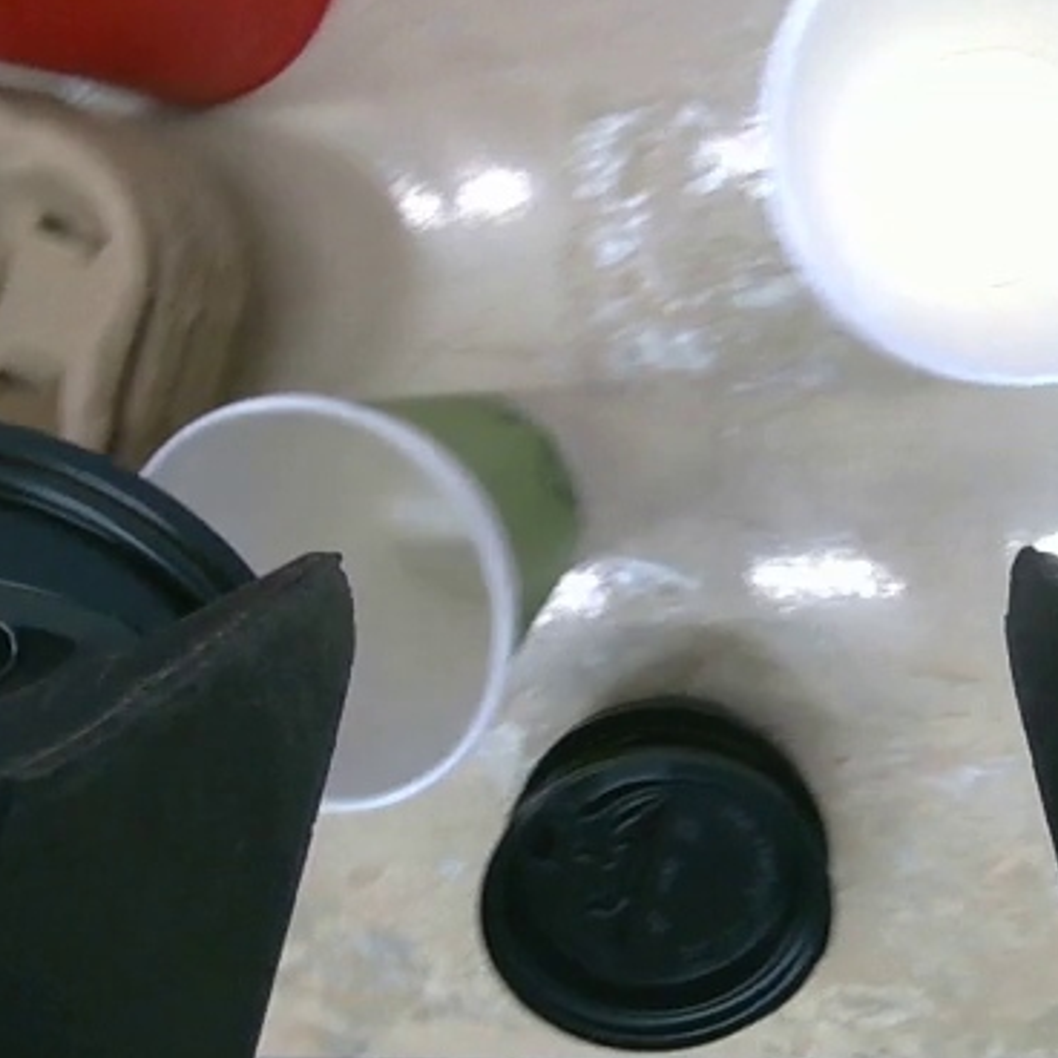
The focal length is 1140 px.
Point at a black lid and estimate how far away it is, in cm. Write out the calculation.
Location: (654, 912)
Edges: (589, 1038), (744, 729)
Size in the image = √((744 − 589)² + (1038 − 729)²) = 346 px
True size ≈ 9.6 cm
Depth = focal length × true size / size in the image = 1140 × 9.6 / 346 = 31.6 cm
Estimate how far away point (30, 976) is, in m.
0.08
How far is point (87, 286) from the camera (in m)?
0.30
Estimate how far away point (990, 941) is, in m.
0.33
